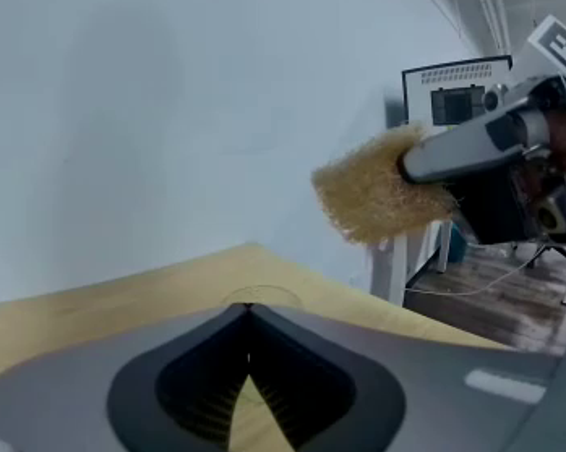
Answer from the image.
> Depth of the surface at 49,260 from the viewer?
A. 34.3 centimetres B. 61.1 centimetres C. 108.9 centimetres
A.
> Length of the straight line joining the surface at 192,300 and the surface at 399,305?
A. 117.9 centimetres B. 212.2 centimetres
A.
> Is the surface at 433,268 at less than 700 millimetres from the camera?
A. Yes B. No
B.
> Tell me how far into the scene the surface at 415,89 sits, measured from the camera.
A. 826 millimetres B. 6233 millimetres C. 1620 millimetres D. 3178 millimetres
A.
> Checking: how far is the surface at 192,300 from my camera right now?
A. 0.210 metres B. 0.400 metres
B.
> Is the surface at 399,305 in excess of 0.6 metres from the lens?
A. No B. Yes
B.
